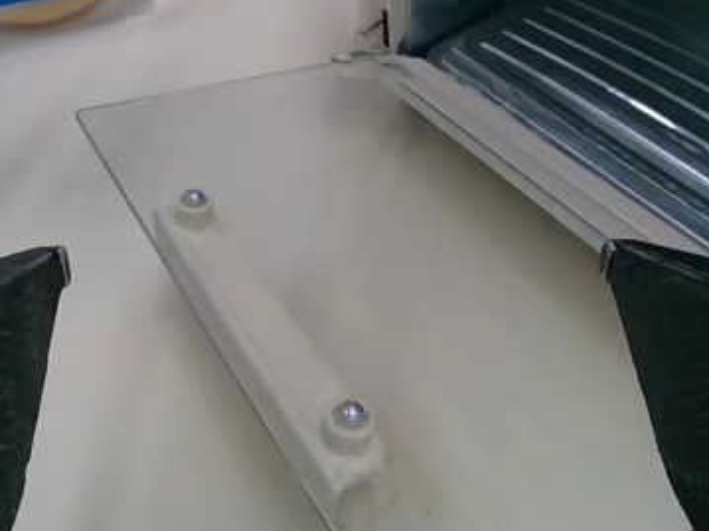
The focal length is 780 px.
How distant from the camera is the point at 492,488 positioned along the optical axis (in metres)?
0.23

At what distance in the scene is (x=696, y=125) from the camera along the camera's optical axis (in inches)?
11.58

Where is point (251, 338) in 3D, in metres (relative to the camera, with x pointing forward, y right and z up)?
(0.223, -0.029, -0.021)

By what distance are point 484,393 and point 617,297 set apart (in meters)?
0.16

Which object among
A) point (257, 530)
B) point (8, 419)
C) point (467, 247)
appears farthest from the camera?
point (467, 247)

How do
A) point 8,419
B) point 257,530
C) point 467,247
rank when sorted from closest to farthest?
point 8,419, point 257,530, point 467,247

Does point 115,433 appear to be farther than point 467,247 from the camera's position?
No

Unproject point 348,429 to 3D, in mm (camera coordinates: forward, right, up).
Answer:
(199, -2, -41)

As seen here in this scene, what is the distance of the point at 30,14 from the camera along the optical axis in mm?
435

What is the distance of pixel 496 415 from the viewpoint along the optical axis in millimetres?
249

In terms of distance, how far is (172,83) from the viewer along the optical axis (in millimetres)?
403

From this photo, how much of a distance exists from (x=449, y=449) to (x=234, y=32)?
29.0cm

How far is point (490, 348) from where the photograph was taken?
0.875ft

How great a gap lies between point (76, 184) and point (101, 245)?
48mm

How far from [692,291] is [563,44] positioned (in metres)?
0.28

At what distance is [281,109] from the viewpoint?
375 mm

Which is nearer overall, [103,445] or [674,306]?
[674,306]

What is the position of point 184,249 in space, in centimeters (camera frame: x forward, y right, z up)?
(24.6, -5.4, 0.5)

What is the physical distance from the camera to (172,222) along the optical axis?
0.25 metres

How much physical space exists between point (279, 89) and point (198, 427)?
0.20 m

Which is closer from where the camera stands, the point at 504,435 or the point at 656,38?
the point at 504,435

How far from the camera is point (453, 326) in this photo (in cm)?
27.4

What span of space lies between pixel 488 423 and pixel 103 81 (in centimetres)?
28.2
